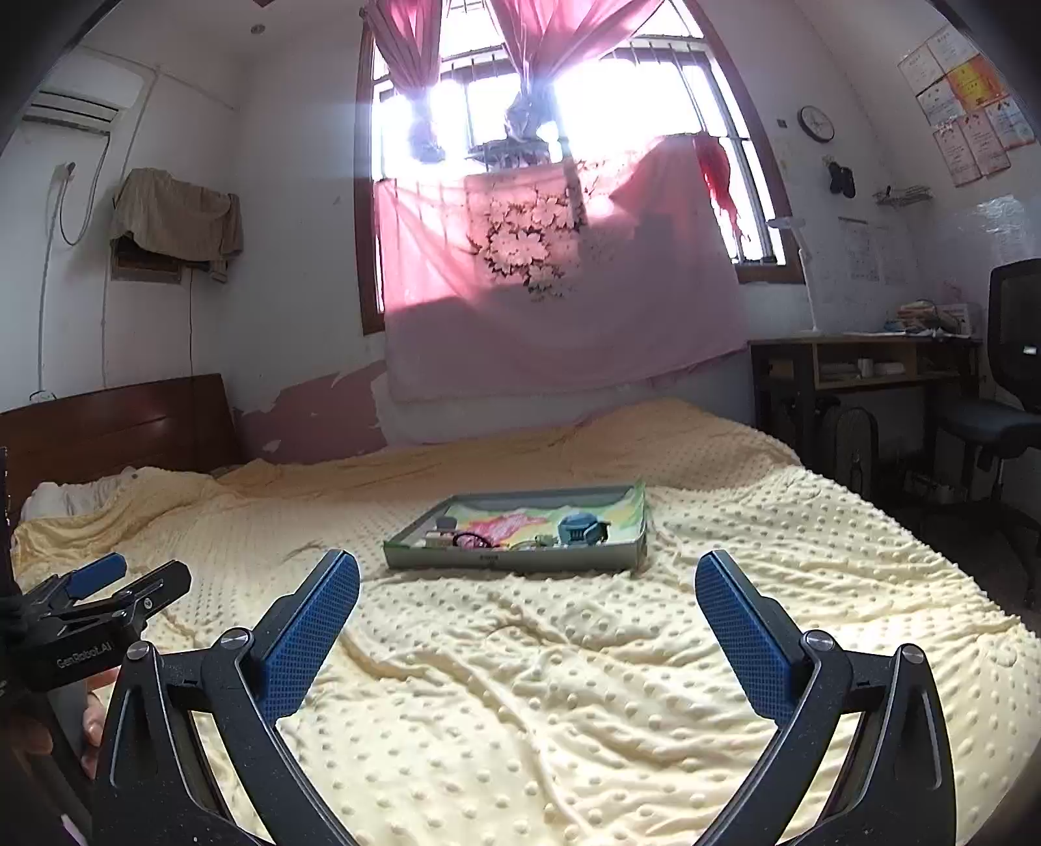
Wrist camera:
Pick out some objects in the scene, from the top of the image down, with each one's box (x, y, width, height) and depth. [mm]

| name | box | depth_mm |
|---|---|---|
| pink floral curtain | [376, 135, 372, 267] | 1352 |
| white desk lamp | [767, 217, 55, 118] | 1004 |
| beige cloth | [16, 400, 1025, 446] | 248 |
| black backpack | [814, 404, 64, 97] | 873 |
| gray shallow tray | [383, 484, 263, 89] | 512 |

